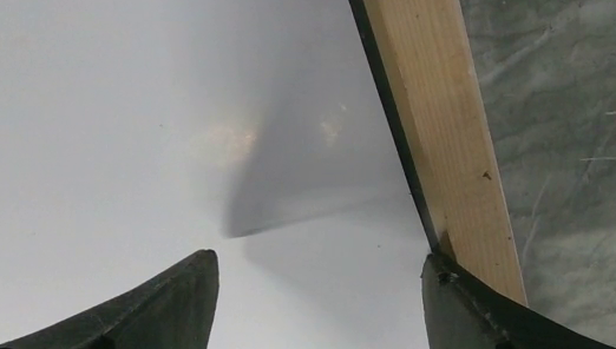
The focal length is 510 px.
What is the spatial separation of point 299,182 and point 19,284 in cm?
12.4

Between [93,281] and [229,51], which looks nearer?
[229,51]

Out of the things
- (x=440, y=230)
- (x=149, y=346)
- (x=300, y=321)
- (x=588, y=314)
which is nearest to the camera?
(x=149, y=346)

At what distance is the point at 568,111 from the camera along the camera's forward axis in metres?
0.127

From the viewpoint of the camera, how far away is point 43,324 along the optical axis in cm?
20.9

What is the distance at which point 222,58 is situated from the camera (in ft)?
0.457

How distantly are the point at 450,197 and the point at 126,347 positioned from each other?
0.273 feet

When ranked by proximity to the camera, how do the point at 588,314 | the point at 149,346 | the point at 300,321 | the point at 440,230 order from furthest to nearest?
1. the point at 300,321
2. the point at 588,314
3. the point at 440,230
4. the point at 149,346

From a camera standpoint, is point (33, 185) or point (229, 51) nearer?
point (229, 51)

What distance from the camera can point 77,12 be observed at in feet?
0.464

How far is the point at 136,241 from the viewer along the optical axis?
0.178 m

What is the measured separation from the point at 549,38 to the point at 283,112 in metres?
0.070

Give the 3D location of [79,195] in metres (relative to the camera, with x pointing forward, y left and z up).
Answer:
(0.173, 0.075, -0.007)

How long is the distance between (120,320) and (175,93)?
73 mm

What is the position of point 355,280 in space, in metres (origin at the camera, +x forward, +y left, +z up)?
(0.168, -0.016, -0.035)

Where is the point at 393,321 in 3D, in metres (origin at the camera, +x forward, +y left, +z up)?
(0.174, -0.030, -0.051)

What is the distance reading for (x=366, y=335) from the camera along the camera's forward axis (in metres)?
0.179

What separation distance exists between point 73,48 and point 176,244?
0.068 m

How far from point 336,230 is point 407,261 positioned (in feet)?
0.081

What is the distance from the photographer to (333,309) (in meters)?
0.176

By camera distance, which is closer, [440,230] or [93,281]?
[440,230]

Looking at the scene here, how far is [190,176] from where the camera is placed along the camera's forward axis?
0.527 ft

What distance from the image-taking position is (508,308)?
94mm
